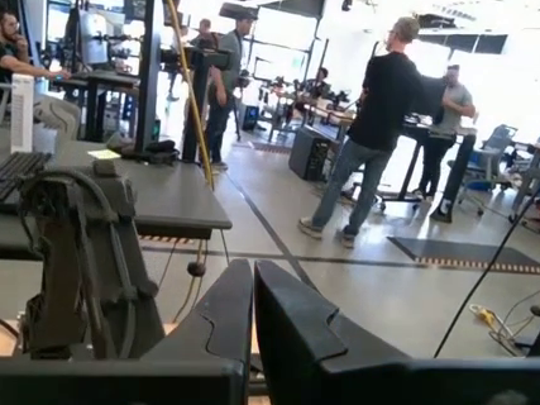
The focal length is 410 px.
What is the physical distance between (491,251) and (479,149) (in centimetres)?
146.6

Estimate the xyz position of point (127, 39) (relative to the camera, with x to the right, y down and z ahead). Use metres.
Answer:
(-1.209, -1.375, 3.345)

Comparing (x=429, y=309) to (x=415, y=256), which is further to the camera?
(x=415, y=256)

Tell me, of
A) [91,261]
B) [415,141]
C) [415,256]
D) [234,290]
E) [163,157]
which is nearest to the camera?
[234,290]

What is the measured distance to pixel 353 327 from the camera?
0.237 ft

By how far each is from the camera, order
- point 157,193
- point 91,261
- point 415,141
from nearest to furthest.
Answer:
1. point 91,261
2. point 157,193
3. point 415,141

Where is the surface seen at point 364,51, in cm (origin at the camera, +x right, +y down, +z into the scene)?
(114.4, -186.0, 524.4)

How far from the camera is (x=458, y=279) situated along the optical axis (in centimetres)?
345.2

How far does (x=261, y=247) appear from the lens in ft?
10.471

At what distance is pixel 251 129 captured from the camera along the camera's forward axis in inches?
228.17

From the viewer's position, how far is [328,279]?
9.776 ft

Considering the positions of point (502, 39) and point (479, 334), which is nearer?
point (479, 334)

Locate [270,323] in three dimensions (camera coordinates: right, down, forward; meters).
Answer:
(0.000, 0.025, 0.086)

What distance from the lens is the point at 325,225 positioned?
3.920 metres

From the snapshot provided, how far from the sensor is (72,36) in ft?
10.348

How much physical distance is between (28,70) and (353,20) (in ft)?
12.743

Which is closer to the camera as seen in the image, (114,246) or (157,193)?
(114,246)

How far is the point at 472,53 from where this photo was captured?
5.290 meters

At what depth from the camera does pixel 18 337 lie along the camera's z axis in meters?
0.650

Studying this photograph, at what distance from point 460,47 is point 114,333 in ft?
19.497

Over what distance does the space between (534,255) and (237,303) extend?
5053mm

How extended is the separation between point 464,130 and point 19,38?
171.90 inches

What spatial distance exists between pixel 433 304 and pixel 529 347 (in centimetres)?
55.9
